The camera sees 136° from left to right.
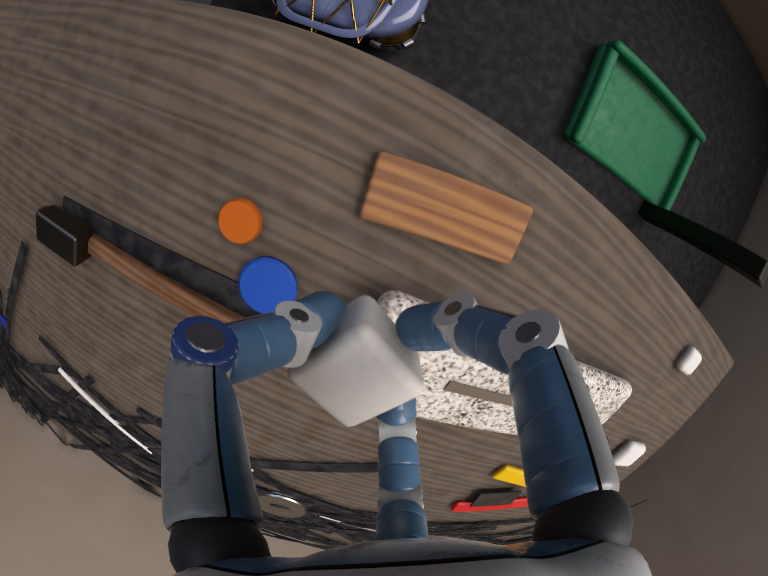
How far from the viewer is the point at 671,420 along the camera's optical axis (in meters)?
0.705

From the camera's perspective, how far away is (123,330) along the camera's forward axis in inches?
19.56

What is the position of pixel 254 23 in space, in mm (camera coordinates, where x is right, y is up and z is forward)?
(-164, 335, 290)

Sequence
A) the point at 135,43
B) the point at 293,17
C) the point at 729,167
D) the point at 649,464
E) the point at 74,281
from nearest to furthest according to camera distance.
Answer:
the point at 135,43, the point at 74,281, the point at 293,17, the point at 729,167, the point at 649,464

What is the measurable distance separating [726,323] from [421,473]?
84.19 inches

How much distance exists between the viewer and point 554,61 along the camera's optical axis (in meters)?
0.910

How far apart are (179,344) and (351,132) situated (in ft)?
1.193

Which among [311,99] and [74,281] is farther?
[74,281]

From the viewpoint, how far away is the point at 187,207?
0.399m

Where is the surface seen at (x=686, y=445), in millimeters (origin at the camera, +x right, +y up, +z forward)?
(1838, -957, 1182)

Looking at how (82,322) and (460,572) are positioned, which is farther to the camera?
(82,322)

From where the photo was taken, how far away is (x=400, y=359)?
0.113 m

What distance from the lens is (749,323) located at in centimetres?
103.4

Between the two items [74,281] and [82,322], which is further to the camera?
[82,322]

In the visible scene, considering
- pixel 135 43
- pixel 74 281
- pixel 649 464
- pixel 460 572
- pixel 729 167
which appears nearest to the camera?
pixel 460 572

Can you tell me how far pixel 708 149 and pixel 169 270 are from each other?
2.278 meters

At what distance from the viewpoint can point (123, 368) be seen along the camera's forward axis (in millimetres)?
544

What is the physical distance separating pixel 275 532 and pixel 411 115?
1.329 m

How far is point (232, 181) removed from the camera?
1.270ft

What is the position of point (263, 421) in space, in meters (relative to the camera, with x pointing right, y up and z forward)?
(-0.249, -0.276, 0.599)

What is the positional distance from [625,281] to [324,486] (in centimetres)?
82.8

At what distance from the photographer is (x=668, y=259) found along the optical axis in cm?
129.1

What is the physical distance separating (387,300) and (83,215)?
547 mm
